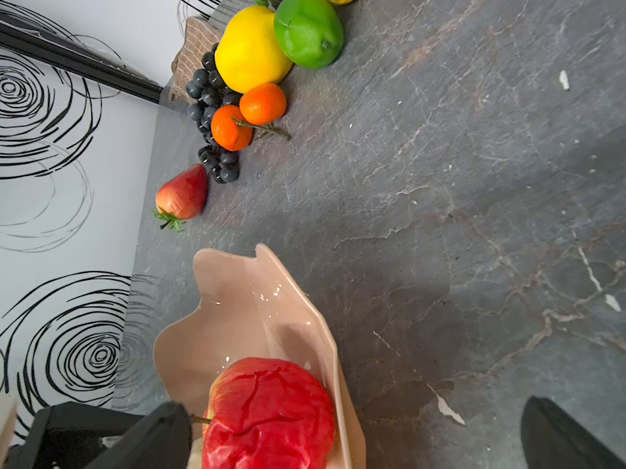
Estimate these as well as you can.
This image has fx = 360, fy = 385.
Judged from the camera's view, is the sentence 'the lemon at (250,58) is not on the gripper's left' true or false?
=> false
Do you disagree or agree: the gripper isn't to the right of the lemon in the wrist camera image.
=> disagree
